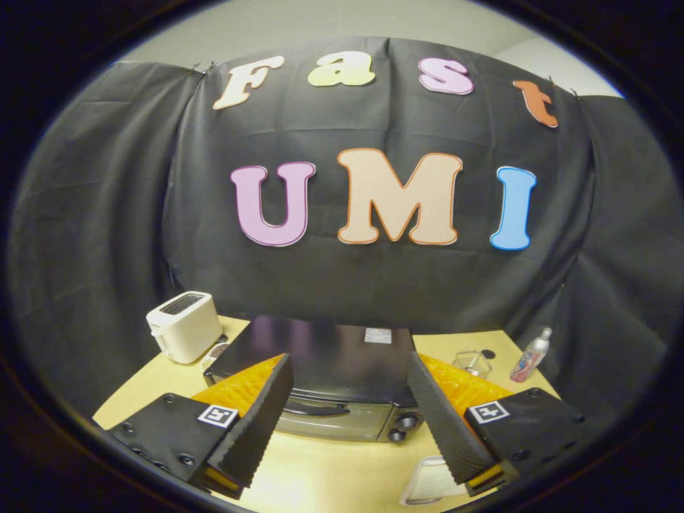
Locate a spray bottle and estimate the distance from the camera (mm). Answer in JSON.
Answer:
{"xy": [530, 355], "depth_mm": 389}

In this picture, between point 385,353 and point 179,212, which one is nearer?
point 385,353

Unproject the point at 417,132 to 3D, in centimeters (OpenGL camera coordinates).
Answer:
(21.7, 42.9, -58.2)

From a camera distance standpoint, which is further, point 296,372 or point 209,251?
point 209,251

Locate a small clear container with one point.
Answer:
(472, 363)

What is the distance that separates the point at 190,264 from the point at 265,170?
529mm

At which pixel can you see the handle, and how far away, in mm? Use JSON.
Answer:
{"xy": [317, 410], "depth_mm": 239}

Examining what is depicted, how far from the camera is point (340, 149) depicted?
629mm

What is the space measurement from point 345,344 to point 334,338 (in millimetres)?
30

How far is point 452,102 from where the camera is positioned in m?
0.532

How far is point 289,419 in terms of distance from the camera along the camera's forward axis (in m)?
0.289

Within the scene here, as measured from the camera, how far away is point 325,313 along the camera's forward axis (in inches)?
30.87

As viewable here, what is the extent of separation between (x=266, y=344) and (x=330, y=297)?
40.2 centimetres

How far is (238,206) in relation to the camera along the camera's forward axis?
729mm

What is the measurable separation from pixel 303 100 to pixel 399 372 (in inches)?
34.67

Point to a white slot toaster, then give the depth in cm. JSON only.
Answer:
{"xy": [184, 325], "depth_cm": 48.5}

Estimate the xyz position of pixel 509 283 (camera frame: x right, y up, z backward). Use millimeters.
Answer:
(578, -100, -652)

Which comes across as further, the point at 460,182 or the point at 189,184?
the point at 189,184

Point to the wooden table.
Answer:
(136, 399)

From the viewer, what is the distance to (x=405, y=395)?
261 millimetres

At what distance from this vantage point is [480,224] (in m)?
0.630

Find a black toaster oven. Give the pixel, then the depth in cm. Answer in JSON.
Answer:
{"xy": [335, 364], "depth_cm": 33.5}

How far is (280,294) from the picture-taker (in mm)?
792
